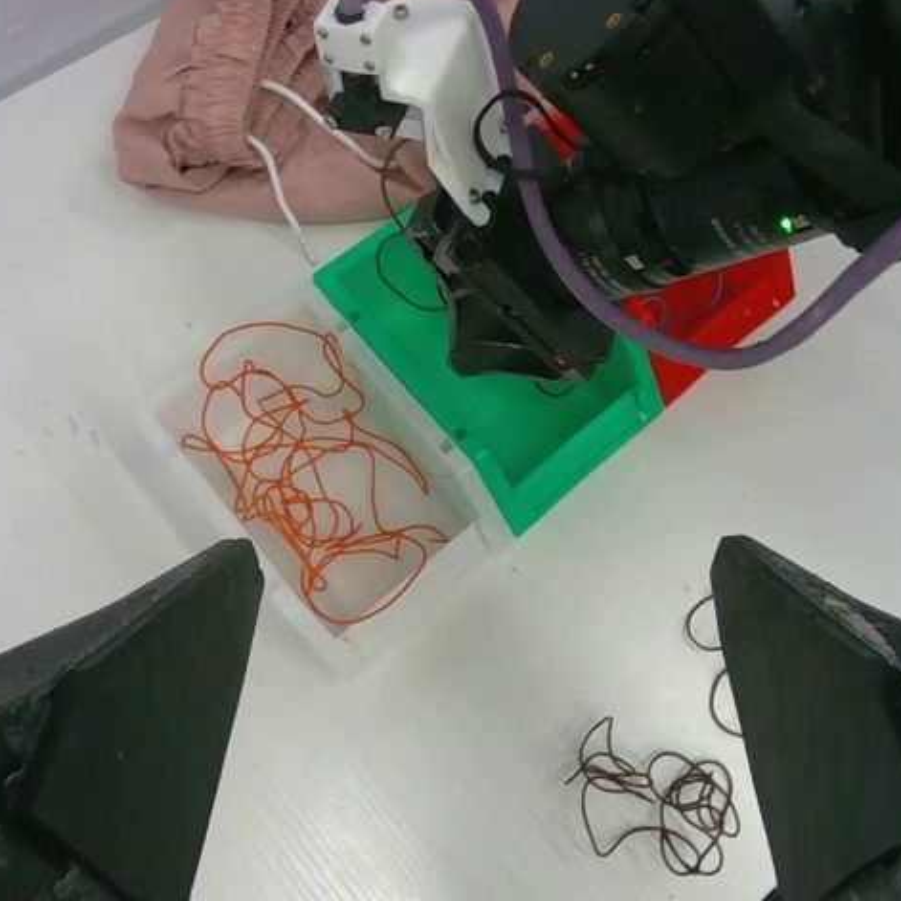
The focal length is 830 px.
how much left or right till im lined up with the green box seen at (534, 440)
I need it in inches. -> Something like 1.1 inches right.
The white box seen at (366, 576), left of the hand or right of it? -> The answer is left.
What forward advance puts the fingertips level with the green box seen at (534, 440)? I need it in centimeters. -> About 24.8 centimeters along the axis.
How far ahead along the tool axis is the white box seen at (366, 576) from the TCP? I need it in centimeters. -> Roughly 16.7 centimeters.
